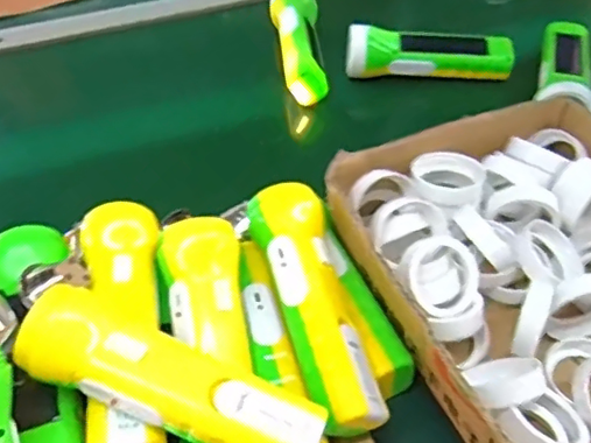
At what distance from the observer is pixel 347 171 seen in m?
0.479

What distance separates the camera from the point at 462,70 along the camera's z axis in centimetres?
68.3

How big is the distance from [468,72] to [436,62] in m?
0.034

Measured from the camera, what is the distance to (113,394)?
1.141ft

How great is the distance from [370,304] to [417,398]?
0.219 ft

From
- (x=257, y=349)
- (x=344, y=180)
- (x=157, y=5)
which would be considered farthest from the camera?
(x=157, y=5)

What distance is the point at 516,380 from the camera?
1.288 ft

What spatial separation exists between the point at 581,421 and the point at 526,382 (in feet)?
0.139

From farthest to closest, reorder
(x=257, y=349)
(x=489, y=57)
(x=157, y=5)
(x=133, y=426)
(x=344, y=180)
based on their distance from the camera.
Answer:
(x=157, y=5) > (x=489, y=57) > (x=344, y=180) > (x=257, y=349) > (x=133, y=426)

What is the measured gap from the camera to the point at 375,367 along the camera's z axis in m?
0.410

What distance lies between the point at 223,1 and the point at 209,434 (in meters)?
0.636

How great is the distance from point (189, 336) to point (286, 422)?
88 millimetres

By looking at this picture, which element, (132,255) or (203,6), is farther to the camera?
(203,6)

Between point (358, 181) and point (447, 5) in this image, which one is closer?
point (358, 181)

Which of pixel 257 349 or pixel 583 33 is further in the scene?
pixel 583 33

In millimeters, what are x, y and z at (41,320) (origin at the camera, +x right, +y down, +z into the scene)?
(-131, 51, 343)

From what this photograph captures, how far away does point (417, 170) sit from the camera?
504 mm

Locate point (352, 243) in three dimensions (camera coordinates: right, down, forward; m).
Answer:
(0.037, 0.014, 0.435)

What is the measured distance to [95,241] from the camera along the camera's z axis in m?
0.435

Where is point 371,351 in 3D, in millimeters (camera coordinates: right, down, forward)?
(47, 81, 417)

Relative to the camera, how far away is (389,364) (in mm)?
414

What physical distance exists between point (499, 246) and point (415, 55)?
288mm

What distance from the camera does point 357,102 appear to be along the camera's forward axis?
2.387ft
